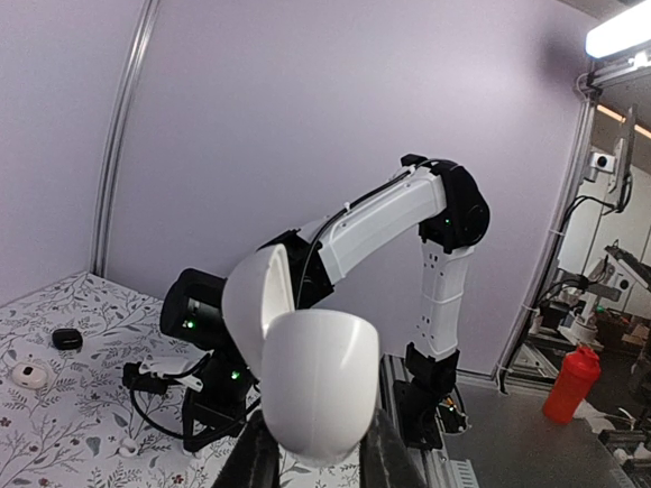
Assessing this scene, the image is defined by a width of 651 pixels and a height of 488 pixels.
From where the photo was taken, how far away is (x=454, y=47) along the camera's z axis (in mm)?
704

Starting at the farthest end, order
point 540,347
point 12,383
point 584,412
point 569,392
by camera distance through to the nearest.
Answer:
point 540,347
point 584,412
point 569,392
point 12,383

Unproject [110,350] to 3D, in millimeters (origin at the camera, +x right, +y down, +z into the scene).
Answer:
(-363, 184, 563)

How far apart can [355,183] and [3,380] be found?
0.724 metres

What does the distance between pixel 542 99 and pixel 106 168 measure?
3.306ft

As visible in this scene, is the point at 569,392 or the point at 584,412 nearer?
the point at 569,392

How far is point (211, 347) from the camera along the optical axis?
0.366 metres

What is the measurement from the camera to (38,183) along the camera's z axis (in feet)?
1.913

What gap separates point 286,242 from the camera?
0.415m

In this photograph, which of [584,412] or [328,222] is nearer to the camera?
[328,222]

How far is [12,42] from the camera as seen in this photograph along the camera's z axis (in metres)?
0.406

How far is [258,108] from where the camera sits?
0.761 m

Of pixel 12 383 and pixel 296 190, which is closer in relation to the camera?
pixel 12 383

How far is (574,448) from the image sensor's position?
0.581 m

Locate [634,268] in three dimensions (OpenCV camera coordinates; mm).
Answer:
(594, 53, 570)

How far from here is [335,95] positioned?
29.34 inches

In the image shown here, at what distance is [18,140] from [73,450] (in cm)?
50.9

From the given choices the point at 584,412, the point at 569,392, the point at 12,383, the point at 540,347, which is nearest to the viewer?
the point at 12,383

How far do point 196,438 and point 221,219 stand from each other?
20.16 inches

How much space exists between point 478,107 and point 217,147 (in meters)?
0.565

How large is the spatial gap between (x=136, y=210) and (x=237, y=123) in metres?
0.318

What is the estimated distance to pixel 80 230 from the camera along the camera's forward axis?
0.761 metres

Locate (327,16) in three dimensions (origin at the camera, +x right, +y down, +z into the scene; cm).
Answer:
(0.5, -48.0, 71.1)
